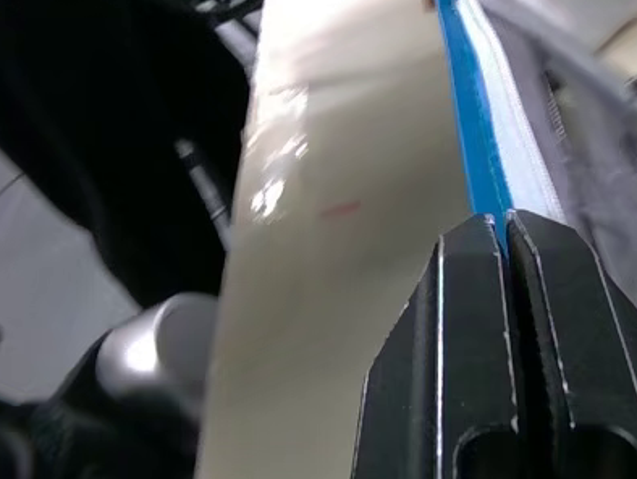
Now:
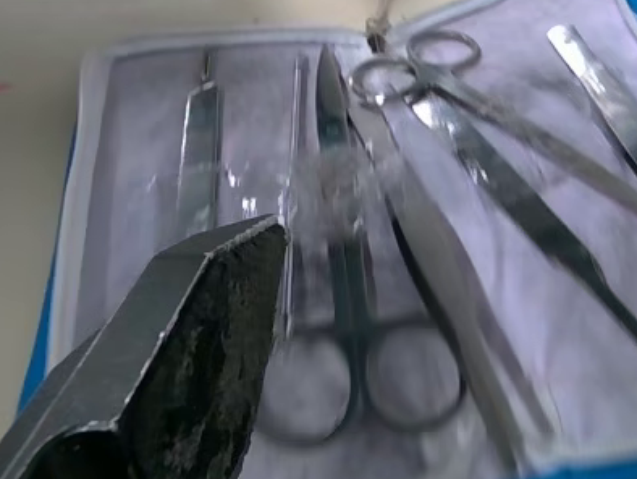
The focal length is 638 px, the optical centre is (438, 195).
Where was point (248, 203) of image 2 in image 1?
hidden
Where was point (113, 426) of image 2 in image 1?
on the gripper
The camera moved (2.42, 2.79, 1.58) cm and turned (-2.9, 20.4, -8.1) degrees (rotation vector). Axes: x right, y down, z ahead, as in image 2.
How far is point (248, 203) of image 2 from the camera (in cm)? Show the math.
Same point in image 1: hidden, so can't triangulate
Depth ≈ 15.9 cm
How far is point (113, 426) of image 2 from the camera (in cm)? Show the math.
Same point in image 1: it moves with the camera, so can't triangulate
Depth ≈ 5.3 cm
